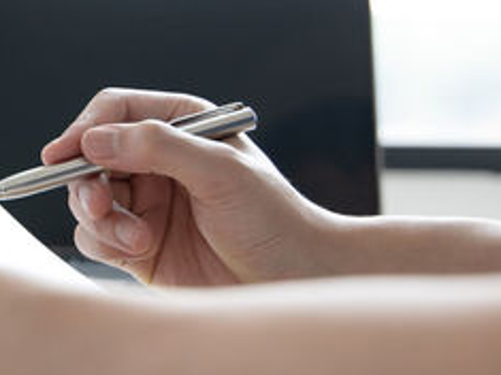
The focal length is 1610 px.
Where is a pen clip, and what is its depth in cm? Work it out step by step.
Position in the image: (207, 113)
Endpoints: (169, 122), (244, 105)
Apparent size = √((244 - 169)² + (122 - 105)²) = 77 px
Real size ≈ 3.8 cm
Distance from the camera = focal length · real size / apparent size = 1610 · 3.8 / 77 = 79.5 cm
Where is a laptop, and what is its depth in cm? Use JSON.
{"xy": [169, 54], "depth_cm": 105.0}
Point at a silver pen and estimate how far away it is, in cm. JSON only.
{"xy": [82, 167], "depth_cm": 75.6}
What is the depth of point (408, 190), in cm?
140.8
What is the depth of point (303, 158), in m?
1.00
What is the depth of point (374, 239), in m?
0.76
